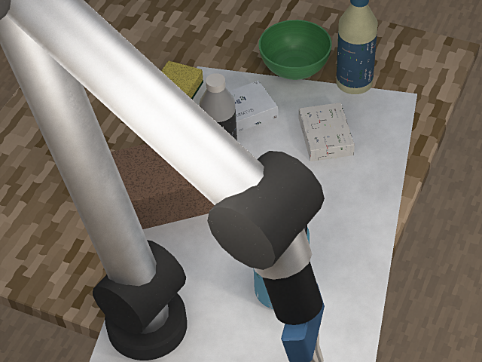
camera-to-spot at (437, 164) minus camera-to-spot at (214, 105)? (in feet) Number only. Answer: 3.9
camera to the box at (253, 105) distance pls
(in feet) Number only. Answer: 5.6
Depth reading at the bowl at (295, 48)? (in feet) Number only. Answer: 6.0
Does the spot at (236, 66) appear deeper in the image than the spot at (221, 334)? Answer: yes
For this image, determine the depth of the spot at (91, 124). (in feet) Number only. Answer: 3.9
